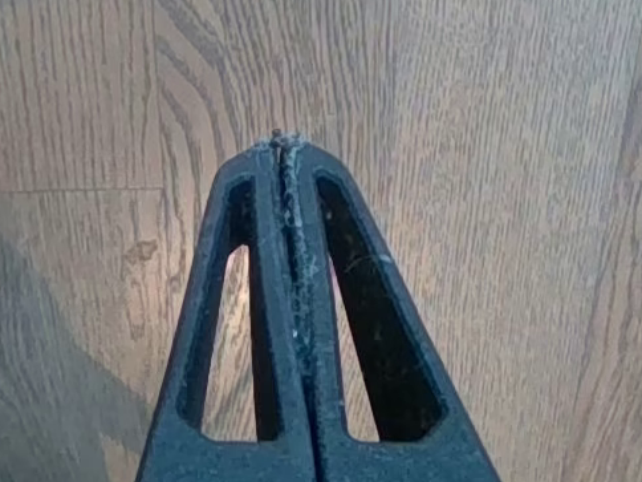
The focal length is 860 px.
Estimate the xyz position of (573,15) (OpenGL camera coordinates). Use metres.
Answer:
(0.126, 0.115, -0.446)

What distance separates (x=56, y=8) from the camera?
1.372ft

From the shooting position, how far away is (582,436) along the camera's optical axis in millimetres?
570

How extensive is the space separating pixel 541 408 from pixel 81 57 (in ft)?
1.151

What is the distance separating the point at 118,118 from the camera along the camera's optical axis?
44.7 cm

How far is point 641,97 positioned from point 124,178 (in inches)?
10.99

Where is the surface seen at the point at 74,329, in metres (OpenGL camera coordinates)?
(-0.149, -0.053, -0.502)

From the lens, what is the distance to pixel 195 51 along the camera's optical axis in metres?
0.435

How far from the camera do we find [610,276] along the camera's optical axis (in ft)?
1.698

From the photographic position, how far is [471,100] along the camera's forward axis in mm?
461

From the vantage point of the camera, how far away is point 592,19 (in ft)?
1.468

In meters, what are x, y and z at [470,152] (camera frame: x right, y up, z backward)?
(0.079, 0.049, -0.473)

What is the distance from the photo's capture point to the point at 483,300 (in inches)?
20.35

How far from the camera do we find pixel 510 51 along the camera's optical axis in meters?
0.451

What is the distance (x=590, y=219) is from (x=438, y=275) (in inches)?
3.51
